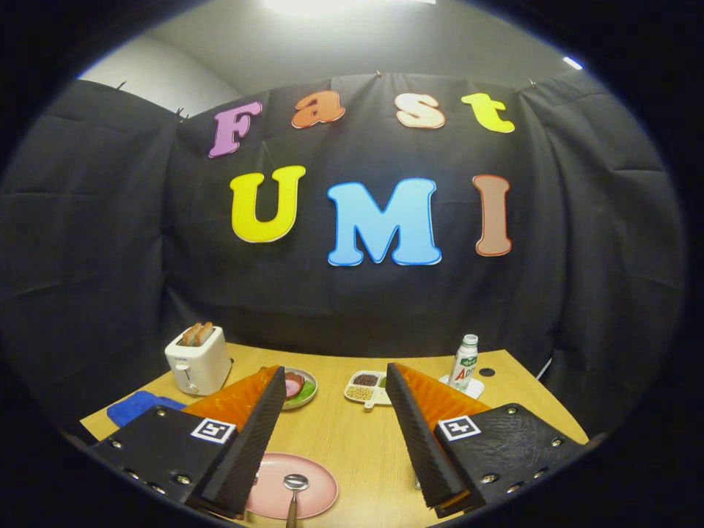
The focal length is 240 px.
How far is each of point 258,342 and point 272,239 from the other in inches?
17.41

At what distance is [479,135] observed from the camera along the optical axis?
2.025 feet

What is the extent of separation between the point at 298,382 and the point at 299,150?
2.664ft

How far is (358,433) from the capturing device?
37.6cm

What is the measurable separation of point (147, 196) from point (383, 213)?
3.362 feet

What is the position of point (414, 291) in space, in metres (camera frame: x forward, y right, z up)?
(0.714, 0.192, -0.095)

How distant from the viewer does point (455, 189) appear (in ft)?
2.163

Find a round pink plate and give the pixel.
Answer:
[314, 495]

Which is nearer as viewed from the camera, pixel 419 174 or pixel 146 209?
pixel 419 174

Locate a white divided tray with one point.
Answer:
(367, 389)

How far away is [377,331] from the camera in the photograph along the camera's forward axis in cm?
74.4

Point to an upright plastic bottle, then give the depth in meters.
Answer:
(465, 363), 0.476 meters

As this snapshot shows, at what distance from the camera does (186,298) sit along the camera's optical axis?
0.844 meters

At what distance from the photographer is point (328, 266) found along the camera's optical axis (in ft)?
2.433

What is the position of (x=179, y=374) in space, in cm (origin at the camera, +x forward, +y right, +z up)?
(41.6, -42.1, -30.8)

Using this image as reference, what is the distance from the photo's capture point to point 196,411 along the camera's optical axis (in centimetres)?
6.5

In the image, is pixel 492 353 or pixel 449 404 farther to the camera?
pixel 492 353

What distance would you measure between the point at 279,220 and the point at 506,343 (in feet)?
3.098

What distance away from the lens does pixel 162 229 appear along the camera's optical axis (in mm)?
841

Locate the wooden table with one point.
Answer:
(362, 447)

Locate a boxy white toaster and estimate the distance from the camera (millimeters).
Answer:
[199,361], 438 millimeters

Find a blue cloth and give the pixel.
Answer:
[136,406]

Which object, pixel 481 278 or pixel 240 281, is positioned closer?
pixel 481 278
